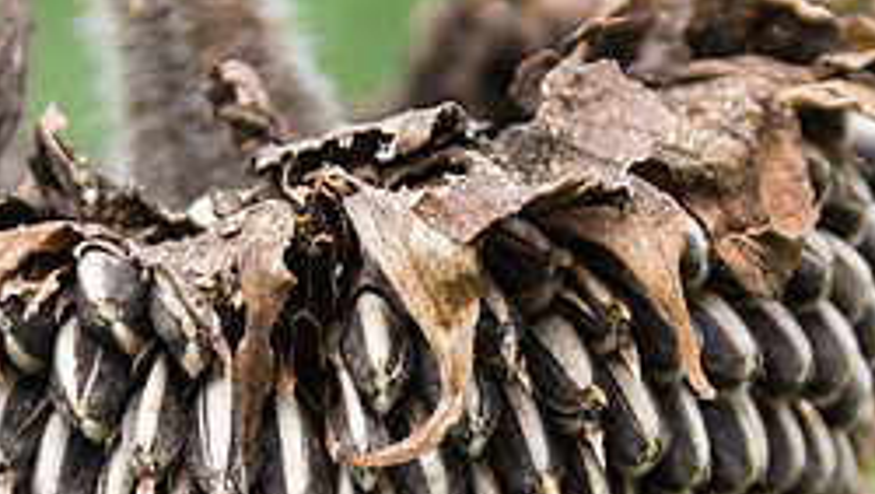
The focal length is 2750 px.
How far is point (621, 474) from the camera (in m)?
0.245
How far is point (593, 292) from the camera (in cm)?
23.5
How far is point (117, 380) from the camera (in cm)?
23.2
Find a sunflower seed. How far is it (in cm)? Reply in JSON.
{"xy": [215, 453], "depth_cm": 23.0}
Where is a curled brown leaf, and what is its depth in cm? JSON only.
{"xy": [425, 303], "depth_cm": 22.3}
